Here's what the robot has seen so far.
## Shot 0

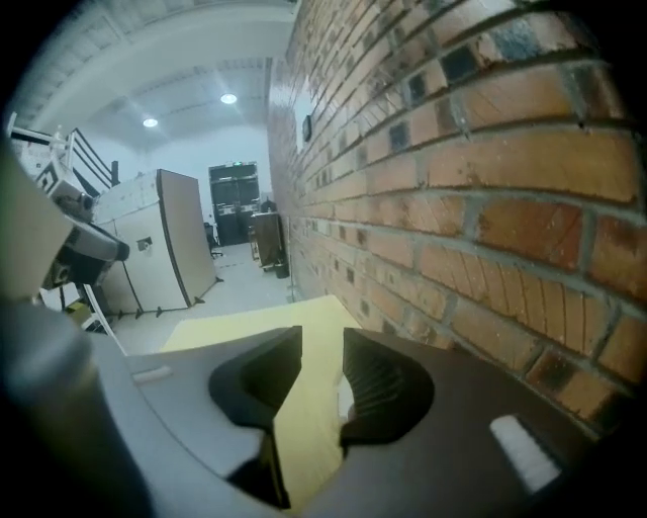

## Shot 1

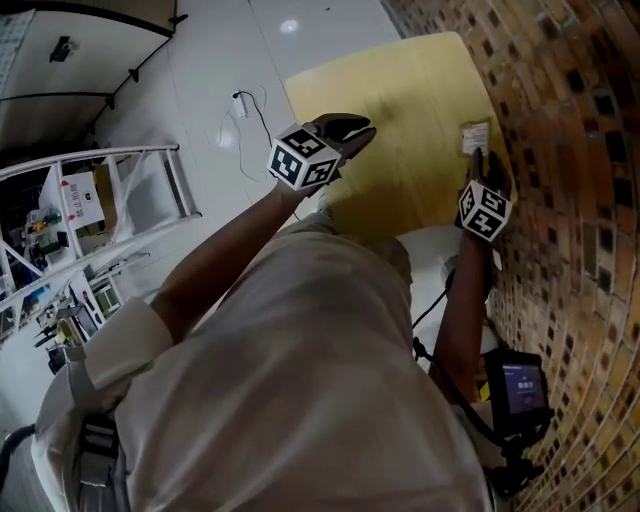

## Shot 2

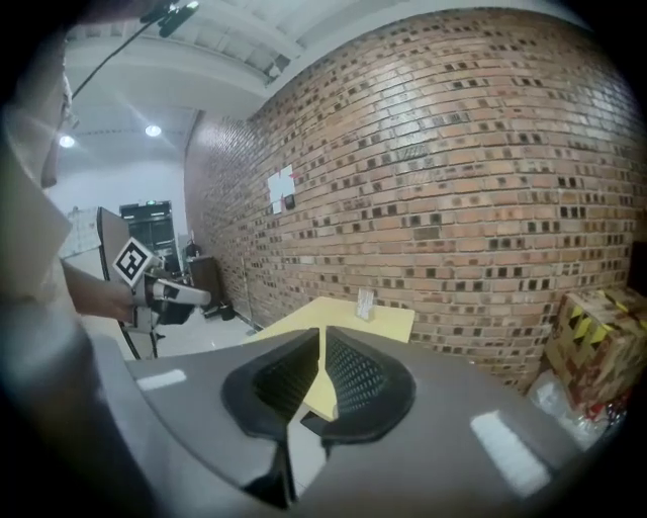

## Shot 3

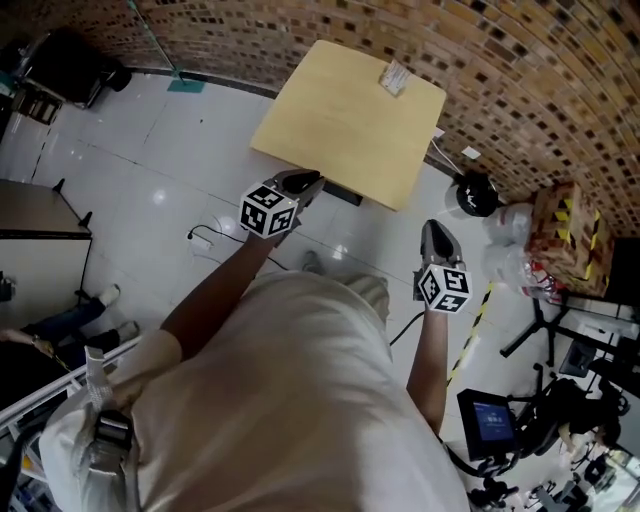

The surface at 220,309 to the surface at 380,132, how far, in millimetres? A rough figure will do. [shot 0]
2300

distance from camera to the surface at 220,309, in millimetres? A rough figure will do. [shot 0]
1727

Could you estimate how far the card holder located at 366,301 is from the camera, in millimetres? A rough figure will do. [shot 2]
693

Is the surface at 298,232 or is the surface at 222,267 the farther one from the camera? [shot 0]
surface at 222,267

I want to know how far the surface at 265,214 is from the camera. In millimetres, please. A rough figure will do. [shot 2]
1261

